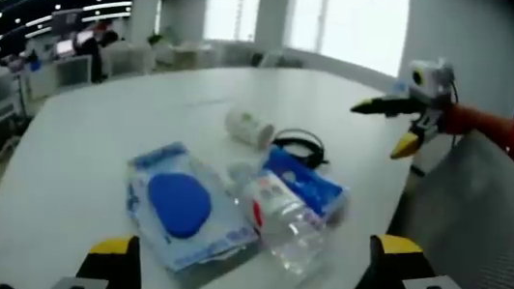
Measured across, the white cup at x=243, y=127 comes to five centimetres.
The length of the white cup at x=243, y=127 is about ten centimetres.
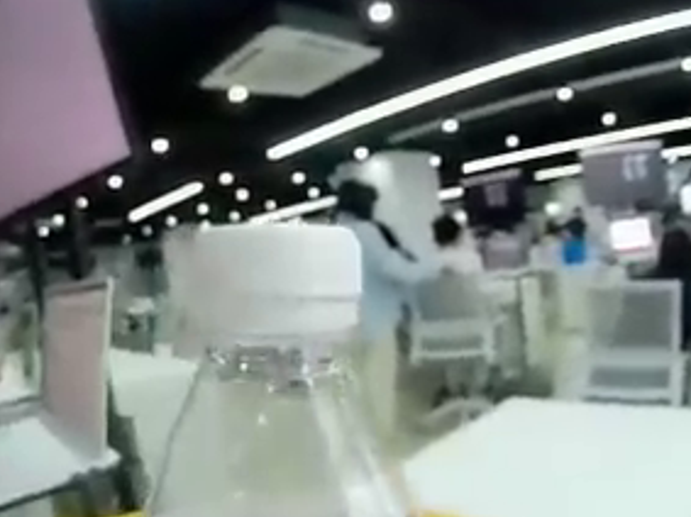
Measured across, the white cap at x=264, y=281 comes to two centimetres.
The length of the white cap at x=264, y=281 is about three centimetres.
